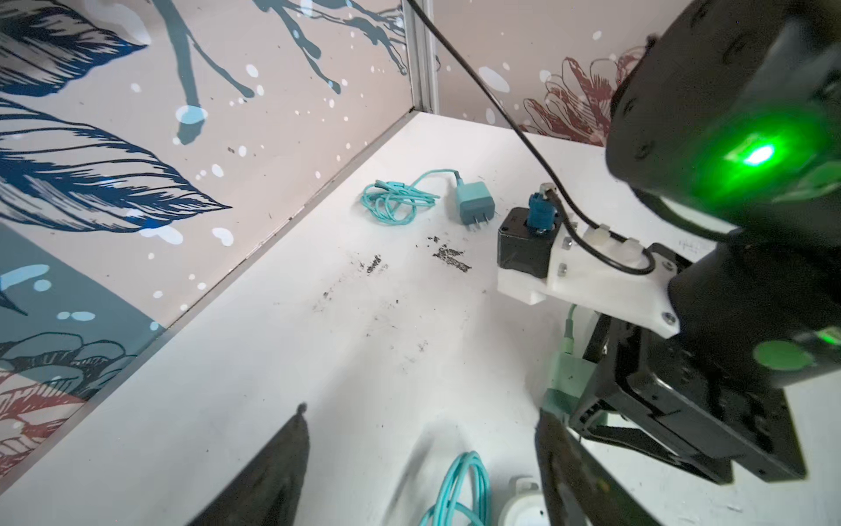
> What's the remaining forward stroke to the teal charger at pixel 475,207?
Looks like 28.1cm.
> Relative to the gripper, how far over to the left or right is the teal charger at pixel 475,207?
7.3cm to the right to line up with the teal charger at pixel 475,207.
